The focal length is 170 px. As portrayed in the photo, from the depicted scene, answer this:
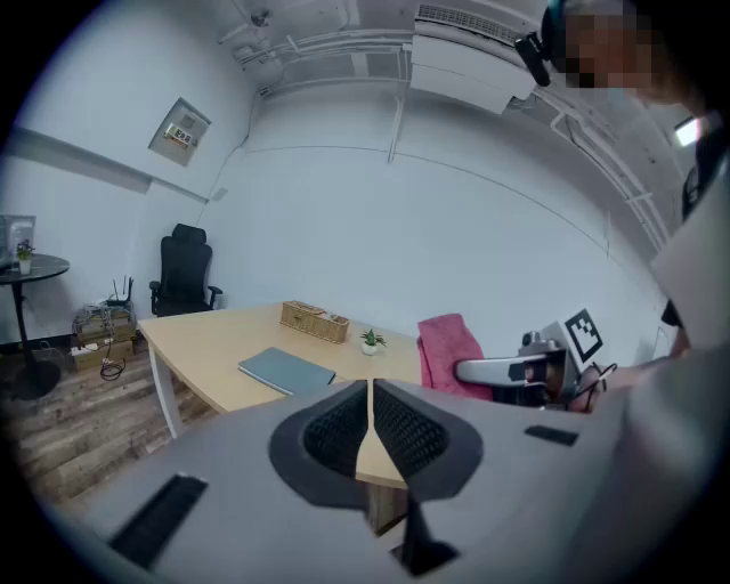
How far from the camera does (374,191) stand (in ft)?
4.084

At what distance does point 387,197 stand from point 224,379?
4.607 feet

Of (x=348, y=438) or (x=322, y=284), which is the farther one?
(x=322, y=284)

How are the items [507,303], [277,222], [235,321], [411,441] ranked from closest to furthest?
1. [411,441]
2. [235,321]
3. [507,303]
4. [277,222]

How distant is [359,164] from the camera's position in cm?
126.3

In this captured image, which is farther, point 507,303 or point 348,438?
point 507,303

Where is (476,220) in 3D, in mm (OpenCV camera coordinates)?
(848, -550, 1131)

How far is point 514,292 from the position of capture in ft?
3.547

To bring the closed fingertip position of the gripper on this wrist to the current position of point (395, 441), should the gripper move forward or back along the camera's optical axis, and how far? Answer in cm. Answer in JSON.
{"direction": "back", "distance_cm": 3.1}

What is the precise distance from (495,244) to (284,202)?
180.7 cm

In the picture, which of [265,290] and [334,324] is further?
[265,290]

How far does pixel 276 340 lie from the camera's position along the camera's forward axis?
57.3 cm

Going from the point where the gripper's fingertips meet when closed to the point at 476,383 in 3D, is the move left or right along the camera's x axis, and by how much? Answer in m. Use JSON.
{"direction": "right", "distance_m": 0.113}

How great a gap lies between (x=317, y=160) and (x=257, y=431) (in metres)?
1.845

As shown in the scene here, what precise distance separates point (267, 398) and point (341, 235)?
1192 mm

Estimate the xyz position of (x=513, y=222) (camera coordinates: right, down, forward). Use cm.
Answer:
(120.1, -56.2, 108.3)

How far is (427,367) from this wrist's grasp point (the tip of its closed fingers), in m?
0.106

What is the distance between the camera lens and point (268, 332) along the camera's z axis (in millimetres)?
617

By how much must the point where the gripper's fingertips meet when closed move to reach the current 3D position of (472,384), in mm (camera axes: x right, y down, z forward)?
(114, 53, 54)

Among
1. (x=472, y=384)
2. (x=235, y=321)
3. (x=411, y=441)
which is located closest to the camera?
(x=411, y=441)

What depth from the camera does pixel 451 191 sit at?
115.8 cm

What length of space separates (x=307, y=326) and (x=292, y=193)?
128.9 centimetres

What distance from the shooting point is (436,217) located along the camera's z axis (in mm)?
1178

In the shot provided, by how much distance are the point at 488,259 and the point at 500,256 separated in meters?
0.109

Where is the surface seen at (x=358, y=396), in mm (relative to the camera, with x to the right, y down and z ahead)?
(-4, 62, 92)

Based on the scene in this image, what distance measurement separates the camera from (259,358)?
0.409m

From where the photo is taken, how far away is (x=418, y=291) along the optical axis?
47.28 inches
